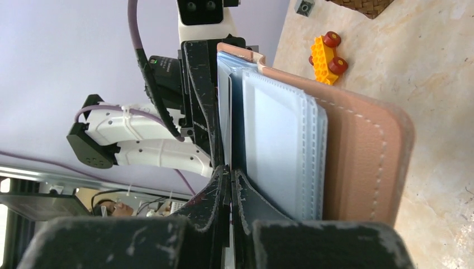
Query: lateral delta fingertips to the brown cover at column 370, row 130
[A] left 1.6 inches
[B] right 1.6 inches
Result: [B]
